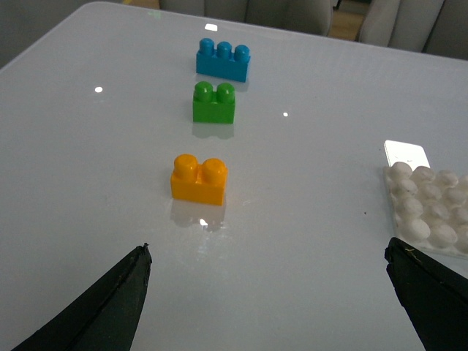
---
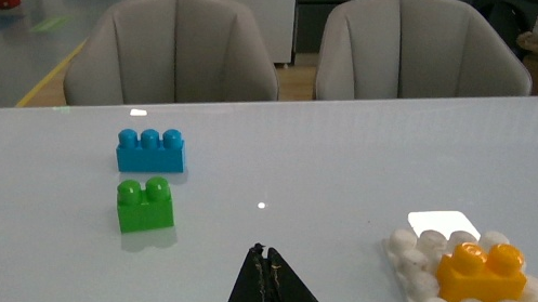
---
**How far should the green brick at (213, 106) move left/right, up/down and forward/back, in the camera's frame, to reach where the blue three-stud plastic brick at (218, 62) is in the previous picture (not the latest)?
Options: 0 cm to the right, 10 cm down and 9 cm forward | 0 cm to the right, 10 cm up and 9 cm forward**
0 cm to the right, 10 cm up and 9 cm forward

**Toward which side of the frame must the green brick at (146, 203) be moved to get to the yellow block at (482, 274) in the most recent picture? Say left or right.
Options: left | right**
right

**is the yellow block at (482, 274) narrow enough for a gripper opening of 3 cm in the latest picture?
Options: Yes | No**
No

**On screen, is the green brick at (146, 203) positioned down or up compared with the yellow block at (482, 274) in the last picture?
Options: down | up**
up

